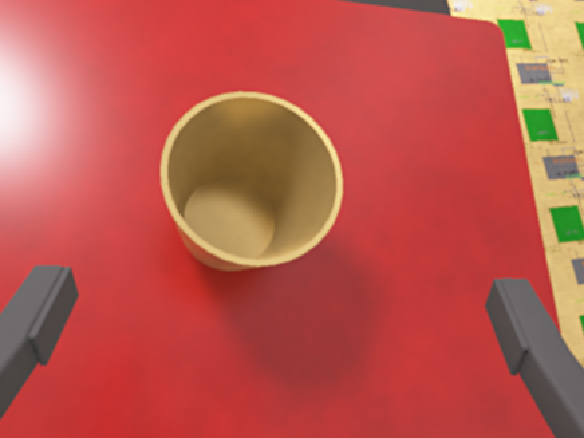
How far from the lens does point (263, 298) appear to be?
34.3cm

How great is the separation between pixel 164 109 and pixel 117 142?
3.8 cm

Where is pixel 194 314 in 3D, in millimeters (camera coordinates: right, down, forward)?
(-59, 58, 330)

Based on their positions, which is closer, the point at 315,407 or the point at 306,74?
the point at 315,407

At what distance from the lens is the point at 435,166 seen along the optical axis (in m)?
0.405

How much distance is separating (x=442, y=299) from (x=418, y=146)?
0.378 ft

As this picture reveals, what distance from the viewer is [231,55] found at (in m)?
0.385

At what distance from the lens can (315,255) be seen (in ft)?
1.182

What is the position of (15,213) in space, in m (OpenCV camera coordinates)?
(-0.160, -0.003, 0.319)

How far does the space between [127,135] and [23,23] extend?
98 mm

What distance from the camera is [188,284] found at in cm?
33.3

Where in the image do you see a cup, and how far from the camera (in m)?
(249, 181), 0.357 m

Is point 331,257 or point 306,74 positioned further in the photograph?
point 306,74

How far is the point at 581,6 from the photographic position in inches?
57.00

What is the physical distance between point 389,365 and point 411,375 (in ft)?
0.057

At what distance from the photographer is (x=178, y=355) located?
321 millimetres

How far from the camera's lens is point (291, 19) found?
16.02 inches

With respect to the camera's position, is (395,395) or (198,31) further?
(198,31)
